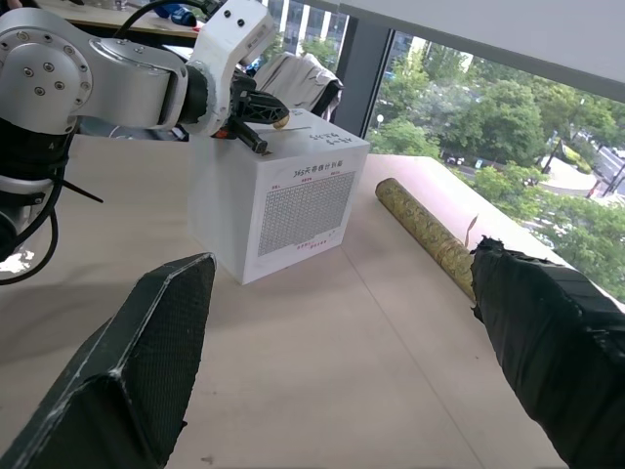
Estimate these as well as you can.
From the viewpoint of this photo, the surface at (465,419) is 12.8 inches away.
From the viewpoint of this photo, the surface at (310,403) is 12.2 inches away.
From the viewpoint of this photo, the surface at (221,193) is 15.4 inches away.
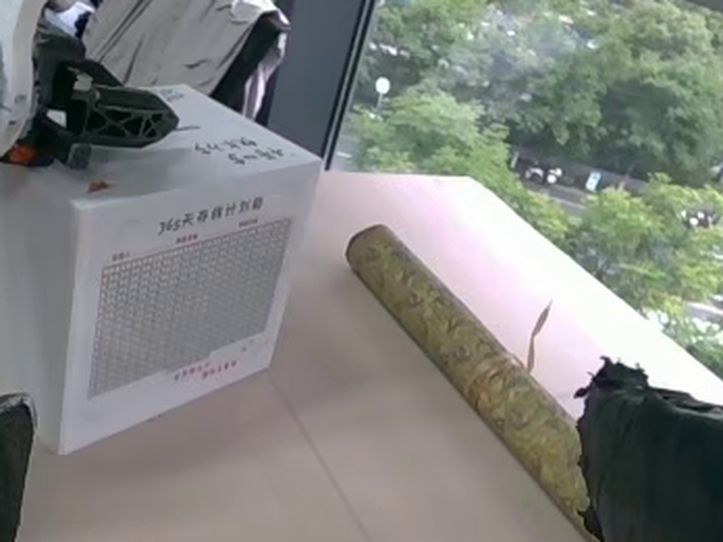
From the viewpoint of this photo, the surface at (424,395) is 20.7 inches away.
From the viewpoint of this photo, the surface at (94,403) is 15.5 inches away.
From the viewpoint of this photo, the surface at (406,341) is 22.6 inches away.
